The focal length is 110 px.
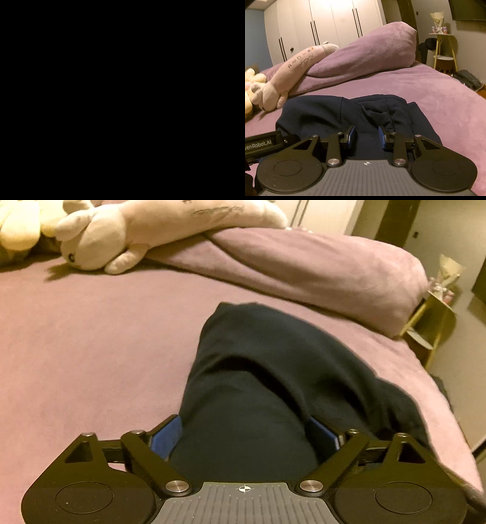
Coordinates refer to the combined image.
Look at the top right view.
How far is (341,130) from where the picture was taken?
5.73 inches

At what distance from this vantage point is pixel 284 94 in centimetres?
49.8

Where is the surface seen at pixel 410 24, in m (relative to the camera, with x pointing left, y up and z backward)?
(-1.227, 2.175, -2.415)

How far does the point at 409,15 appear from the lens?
2.235 meters

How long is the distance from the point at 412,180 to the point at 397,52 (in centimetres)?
49.0

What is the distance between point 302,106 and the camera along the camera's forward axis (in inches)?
6.01

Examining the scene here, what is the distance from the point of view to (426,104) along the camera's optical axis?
233mm

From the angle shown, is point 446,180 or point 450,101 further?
point 450,101

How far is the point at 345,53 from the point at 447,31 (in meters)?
1.774

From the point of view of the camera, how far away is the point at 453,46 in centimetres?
130.0

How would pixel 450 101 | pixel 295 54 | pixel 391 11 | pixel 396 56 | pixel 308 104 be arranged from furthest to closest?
pixel 391 11
pixel 295 54
pixel 396 56
pixel 450 101
pixel 308 104

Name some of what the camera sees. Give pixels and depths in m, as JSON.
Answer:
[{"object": "yellow side table", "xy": [443, 49], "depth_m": 1.549}, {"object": "rolled purple duvet", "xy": [373, 49], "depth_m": 0.447}, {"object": "dark navy hoodie", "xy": [323, 114], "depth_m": 0.152}]

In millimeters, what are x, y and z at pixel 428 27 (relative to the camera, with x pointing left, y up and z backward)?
(-1329, 1601, -1749)

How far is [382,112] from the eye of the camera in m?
0.155

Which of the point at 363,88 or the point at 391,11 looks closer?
the point at 363,88

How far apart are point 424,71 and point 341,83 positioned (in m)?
0.373

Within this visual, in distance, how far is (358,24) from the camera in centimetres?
162.4

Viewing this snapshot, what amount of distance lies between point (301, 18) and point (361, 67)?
209.5 cm
